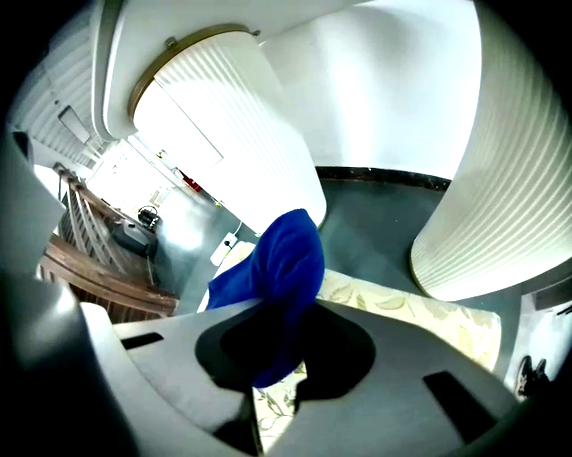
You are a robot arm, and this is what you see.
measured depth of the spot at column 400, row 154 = 441 mm
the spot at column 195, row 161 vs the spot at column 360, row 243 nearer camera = the spot at column 195, row 161
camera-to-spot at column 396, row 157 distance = 459 mm
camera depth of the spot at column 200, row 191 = 1665 mm
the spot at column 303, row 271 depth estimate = 99 mm
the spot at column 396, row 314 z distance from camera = 75 mm
